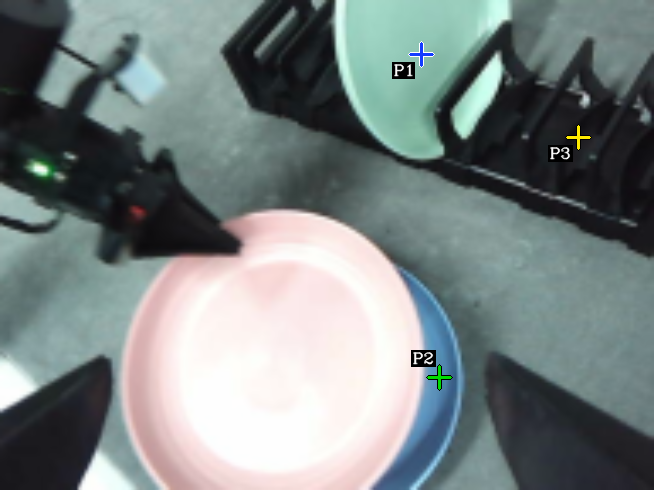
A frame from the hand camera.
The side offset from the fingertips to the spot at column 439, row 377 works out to 9.5 centimeters right.
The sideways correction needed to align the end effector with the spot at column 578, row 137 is 21.6 centimeters right.
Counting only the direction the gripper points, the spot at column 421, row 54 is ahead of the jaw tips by 36.3 centimeters.
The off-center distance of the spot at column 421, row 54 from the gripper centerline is 10.0 centimeters right.
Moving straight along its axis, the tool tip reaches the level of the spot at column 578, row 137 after 31.8 centimeters.
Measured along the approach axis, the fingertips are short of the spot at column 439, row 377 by 20.6 centimeters.
